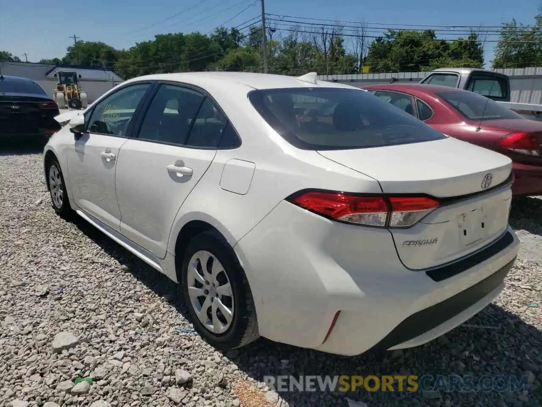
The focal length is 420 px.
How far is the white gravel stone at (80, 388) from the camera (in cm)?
218.8
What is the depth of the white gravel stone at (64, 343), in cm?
252.5
